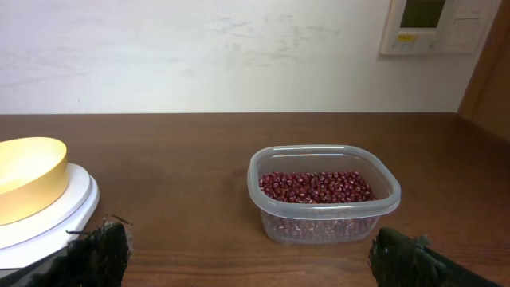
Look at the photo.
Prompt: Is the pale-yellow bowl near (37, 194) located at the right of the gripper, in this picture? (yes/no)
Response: no

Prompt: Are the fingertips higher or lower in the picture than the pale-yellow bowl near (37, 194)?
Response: lower

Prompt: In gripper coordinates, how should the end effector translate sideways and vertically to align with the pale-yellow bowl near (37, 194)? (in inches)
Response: left: 8.8 inches and down: 3.4 inches

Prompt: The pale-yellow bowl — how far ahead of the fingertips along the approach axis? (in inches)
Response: approximately 5.7 inches

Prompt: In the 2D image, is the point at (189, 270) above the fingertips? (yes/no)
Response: no

